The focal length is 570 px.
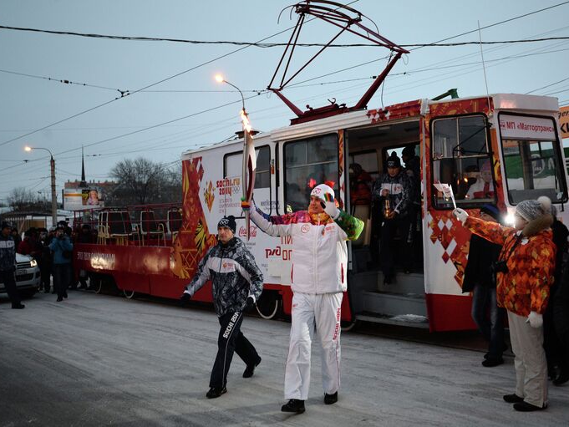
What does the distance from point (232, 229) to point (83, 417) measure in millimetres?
2312

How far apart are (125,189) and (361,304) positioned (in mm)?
65010

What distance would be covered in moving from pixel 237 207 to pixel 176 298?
11.4ft

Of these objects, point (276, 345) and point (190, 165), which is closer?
point (276, 345)

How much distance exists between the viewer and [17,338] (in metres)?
9.03

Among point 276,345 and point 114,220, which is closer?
point 276,345

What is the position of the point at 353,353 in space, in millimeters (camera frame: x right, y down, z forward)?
(886, 1817, 7312)

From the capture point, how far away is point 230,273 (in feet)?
19.7

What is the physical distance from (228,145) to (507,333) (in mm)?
5769

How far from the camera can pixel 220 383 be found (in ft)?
18.7

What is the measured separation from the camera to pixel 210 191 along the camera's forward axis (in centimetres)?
1105

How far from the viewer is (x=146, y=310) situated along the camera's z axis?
12.1 metres

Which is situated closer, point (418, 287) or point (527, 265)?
point (527, 265)

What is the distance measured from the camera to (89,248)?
15.9m

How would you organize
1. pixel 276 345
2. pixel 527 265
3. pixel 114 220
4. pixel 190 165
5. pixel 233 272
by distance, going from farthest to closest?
1. pixel 114 220
2. pixel 190 165
3. pixel 276 345
4. pixel 233 272
5. pixel 527 265

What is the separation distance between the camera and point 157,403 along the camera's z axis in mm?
5514

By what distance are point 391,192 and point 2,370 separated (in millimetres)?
5760

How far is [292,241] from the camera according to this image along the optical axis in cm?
575

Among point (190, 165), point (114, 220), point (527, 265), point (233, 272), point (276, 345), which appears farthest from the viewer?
point (114, 220)

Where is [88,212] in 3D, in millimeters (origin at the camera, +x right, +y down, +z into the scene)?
(-5880, -25, 17152)

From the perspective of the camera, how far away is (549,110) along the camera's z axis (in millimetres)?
7401

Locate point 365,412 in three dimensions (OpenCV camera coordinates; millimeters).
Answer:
(724, 1777, 5045)

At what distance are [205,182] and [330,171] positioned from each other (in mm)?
3449
